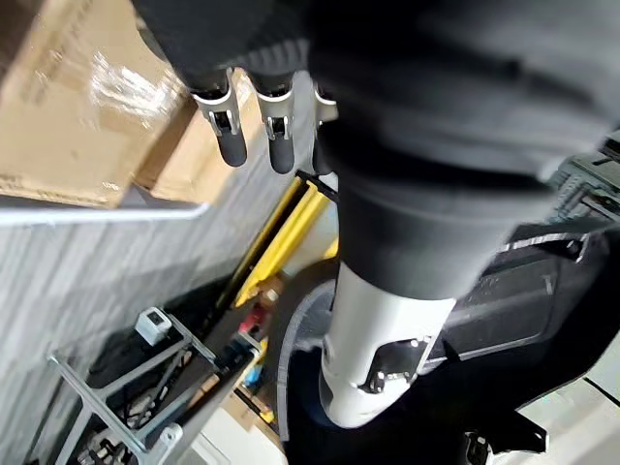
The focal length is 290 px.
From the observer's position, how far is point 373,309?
3.96 inches

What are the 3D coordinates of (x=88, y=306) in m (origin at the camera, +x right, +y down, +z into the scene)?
(-0.904, 0.257, 1.152)

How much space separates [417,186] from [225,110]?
3.98 inches

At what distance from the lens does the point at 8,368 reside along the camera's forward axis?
99.7cm

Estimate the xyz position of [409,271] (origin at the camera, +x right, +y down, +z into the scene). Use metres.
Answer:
(0.026, 0.009, 0.083)

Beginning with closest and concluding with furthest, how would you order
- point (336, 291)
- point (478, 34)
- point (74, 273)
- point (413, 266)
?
point (478, 34) < point (413, 266) < point (336, 291) < point (74, 273)

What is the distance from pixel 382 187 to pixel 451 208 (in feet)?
0.06

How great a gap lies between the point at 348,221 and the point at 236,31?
0.179 feet

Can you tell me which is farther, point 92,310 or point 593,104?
point 92,310

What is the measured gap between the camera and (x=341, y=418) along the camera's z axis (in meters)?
0.16

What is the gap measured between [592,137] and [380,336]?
3.30 inches

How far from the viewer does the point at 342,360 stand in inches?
5.17

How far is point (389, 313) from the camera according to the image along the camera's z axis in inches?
3.91

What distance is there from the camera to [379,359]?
0.12 meters

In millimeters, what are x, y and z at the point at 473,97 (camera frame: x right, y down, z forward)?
(28, -26, 52)

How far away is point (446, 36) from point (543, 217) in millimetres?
58

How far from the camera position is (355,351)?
12.2cm

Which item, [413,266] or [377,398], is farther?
[377,398]

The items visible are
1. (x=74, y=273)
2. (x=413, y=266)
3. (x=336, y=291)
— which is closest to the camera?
(x=413, y=266)

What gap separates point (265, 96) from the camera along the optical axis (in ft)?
0.48

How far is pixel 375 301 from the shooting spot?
0.319 ft

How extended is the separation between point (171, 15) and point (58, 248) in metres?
1.14

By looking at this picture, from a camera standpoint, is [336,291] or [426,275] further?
[336,291]
